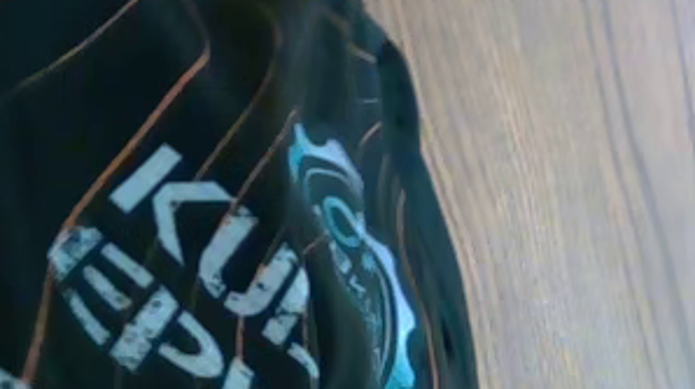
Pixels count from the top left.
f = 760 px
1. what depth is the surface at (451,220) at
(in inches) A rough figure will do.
13 inches
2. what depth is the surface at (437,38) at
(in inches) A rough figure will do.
13 inches
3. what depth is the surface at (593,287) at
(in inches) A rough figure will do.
16 inches
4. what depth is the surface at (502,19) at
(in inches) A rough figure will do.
14 inches
